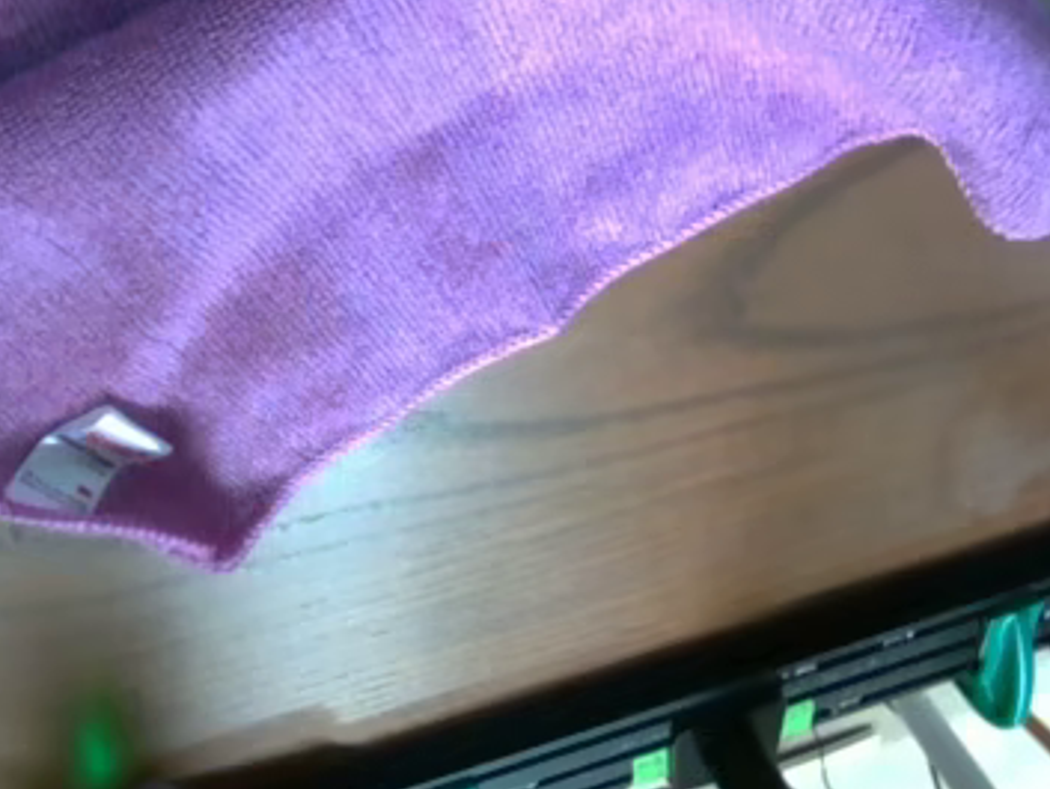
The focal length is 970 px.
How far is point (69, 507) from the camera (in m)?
0.233
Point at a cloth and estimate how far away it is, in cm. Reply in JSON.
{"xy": [206, 192], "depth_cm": 18.8}
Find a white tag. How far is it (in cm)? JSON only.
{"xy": [93, 445], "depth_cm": 22.9}
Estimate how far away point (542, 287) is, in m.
0.235
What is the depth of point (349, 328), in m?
0.231
